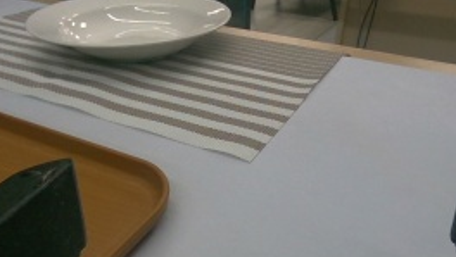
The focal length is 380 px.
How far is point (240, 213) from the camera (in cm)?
20.7
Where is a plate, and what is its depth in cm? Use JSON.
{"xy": [128, 23], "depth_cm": 45.8}
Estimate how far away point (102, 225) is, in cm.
19.2
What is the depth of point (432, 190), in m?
0.224
